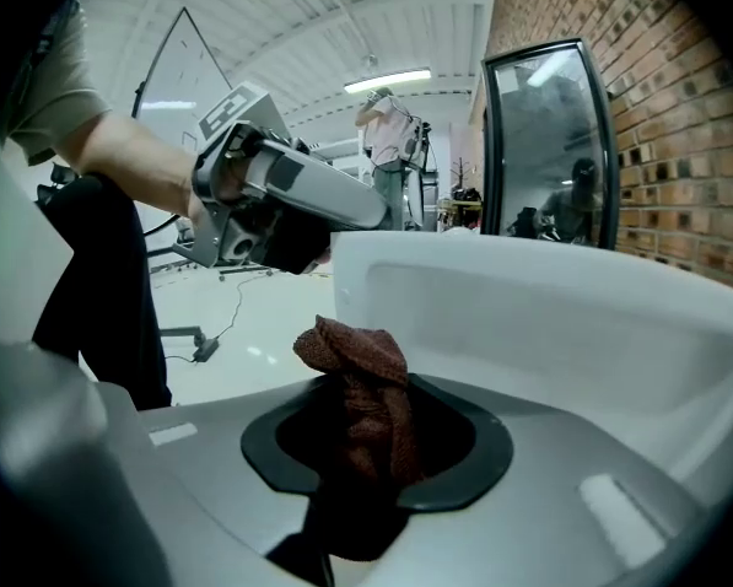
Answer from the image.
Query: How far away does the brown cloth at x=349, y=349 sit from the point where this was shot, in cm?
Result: about 9.9 cm
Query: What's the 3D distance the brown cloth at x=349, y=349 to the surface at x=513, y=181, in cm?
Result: about 65.8 cm
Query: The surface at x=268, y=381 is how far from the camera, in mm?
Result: about 491 mm
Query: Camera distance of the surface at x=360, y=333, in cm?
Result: about 10.6 cm
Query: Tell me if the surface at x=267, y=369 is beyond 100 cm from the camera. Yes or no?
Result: no
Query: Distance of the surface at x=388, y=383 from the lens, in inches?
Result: about 3.7 in
